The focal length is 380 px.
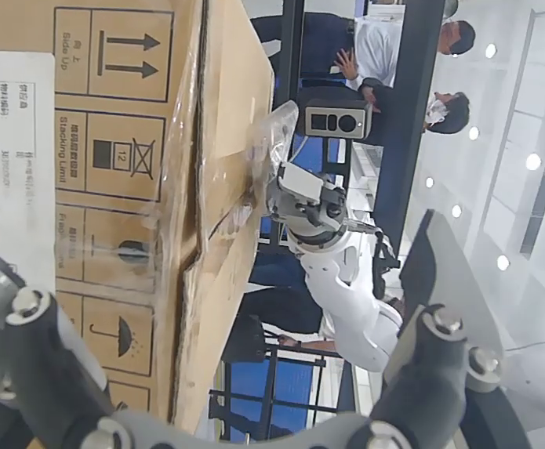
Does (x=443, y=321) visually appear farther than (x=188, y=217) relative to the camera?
No

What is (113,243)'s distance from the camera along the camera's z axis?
0.15 metres

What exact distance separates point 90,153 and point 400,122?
105.6 centimetres

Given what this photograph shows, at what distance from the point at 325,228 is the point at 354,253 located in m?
0.11

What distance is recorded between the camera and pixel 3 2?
128 millimetres

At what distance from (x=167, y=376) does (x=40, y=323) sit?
10.2 centimetres

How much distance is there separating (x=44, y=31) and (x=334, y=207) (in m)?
0.27

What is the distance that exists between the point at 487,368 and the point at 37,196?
0.524 ft

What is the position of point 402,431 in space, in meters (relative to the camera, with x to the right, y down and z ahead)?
(0.022, 0.035, 0.067)

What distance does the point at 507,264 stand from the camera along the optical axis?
5867 millimetres

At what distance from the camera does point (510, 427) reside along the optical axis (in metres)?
0.08

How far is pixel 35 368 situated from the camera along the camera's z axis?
0.07 m

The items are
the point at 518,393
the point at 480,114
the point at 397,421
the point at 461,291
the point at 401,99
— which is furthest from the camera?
the point at 480,114

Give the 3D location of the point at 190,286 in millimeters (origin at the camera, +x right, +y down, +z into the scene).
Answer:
(-35, 26, 159)

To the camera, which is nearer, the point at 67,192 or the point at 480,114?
the point at 67,192

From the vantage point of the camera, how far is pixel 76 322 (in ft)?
0.51

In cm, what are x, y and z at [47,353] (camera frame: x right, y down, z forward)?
(-4.2, 2.5, 6.8)

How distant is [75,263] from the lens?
0.15 m

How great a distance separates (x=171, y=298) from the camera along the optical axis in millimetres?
151

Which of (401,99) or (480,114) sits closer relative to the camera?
(401,99)

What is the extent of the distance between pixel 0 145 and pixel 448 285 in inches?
6.65

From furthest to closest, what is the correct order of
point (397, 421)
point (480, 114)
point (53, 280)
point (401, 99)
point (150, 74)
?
1. point (480, 114)
2. point (401, 99)
3. point (53, 280)
4. point (150, 74)
5. point (397, 421)

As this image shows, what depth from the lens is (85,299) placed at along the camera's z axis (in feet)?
0.50
